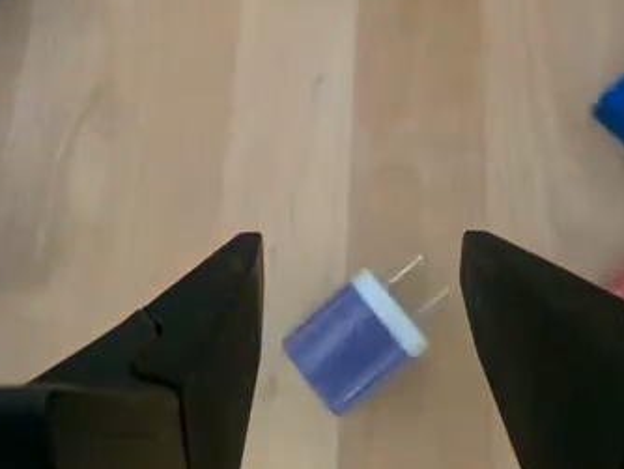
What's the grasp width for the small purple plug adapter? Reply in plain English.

The small purple plug adapter has a width of 3.4 cm.

